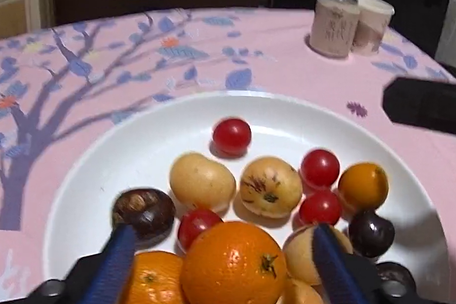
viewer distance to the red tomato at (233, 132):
23.1 cm
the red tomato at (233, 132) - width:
3.0 cm
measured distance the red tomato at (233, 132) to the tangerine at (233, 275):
13.7 cm
